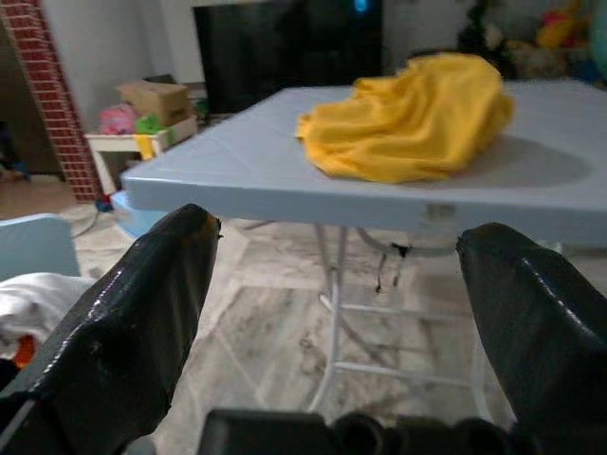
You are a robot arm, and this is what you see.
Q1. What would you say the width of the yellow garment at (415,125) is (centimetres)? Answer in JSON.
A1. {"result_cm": 22.4}

